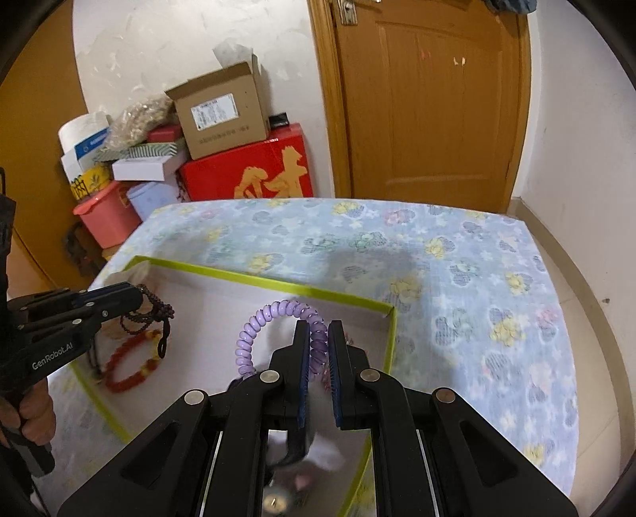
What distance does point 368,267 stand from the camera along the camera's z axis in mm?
212

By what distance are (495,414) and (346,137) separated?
85.4 cm

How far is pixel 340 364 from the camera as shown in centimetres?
8.1

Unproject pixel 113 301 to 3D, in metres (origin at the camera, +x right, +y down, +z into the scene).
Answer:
(-0.143, 0.024, 0.127)

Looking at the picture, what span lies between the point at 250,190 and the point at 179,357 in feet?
2.112

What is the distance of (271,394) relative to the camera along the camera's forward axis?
0.221ft

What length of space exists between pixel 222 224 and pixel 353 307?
8.56 inches

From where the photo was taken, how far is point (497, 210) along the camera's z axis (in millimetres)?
990

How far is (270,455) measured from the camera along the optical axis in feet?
0.374

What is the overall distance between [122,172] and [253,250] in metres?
0.634

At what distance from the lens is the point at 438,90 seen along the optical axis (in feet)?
1.983

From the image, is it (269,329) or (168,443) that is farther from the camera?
(269,329)

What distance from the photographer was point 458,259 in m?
0.202

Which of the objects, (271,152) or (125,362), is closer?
(125,362)

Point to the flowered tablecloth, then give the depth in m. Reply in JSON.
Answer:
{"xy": [457, 255], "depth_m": 0.205}

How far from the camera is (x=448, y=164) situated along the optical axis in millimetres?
818

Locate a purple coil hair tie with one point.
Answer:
[273,311]

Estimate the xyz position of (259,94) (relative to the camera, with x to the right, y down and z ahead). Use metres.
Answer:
(-0.159, -0.480, 0.545)

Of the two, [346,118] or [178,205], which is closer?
[178,205]
